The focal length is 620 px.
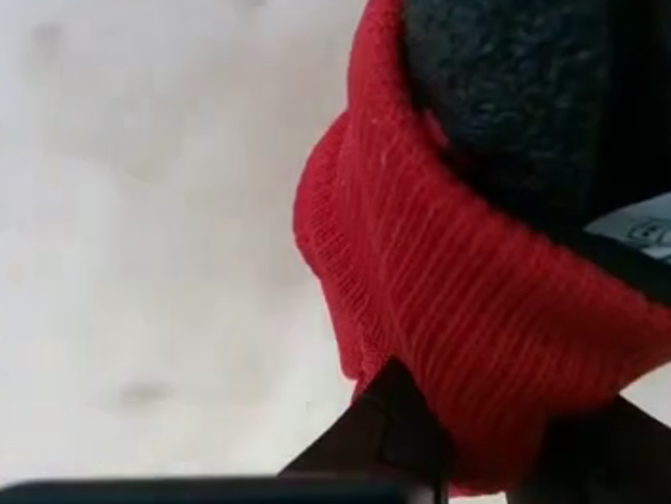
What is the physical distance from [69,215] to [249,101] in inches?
2.21

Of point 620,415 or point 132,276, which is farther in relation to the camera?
point 132,276

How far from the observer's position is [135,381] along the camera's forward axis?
0.587 feet

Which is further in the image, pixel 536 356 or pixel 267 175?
pixel 267 175

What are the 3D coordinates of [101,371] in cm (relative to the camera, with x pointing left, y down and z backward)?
(6.4, 3.3, -17.8)

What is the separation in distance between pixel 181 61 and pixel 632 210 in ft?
0.43

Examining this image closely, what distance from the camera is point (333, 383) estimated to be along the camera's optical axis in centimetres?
18.0

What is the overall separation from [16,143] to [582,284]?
0.15 metres

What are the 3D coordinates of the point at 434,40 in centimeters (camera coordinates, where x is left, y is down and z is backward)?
(-1.1, -2.2, -6.4)

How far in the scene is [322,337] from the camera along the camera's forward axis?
0.18 metres

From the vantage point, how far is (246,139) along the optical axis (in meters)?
0.17

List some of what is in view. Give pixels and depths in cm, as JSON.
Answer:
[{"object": "red-black glove", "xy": [550, 267], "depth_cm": 6.2}]

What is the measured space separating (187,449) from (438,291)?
0.14 meters

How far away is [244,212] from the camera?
0.17m

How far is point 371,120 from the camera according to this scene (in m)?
0.07

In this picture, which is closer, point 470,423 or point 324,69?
point 470,423

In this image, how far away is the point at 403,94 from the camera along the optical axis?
69 mm

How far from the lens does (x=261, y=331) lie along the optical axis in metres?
0.18
